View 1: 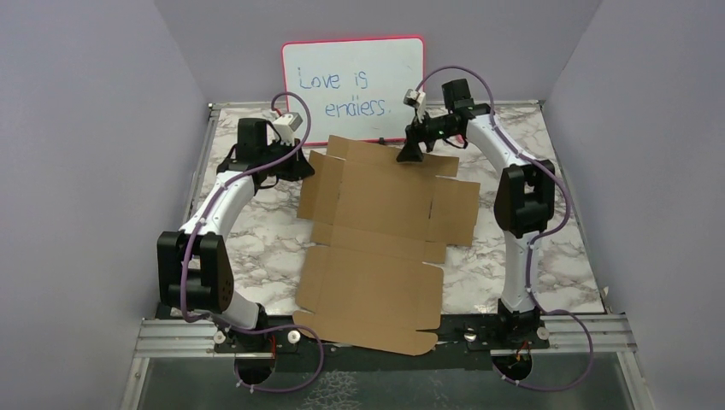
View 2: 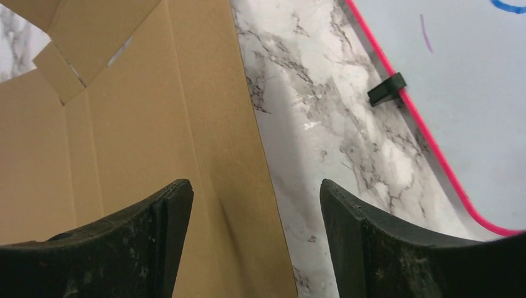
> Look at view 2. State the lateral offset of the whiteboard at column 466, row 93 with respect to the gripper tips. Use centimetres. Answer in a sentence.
The horizontal offset in the image from the tool tip to the whiteboard at column 466, row 93 is 14.5 cm to the right.
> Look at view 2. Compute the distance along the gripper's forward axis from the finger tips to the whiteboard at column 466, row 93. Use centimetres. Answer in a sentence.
The along-axis distance from the fingertips to the whiteboard at column 466, row 93 works out to 6.7 cm.
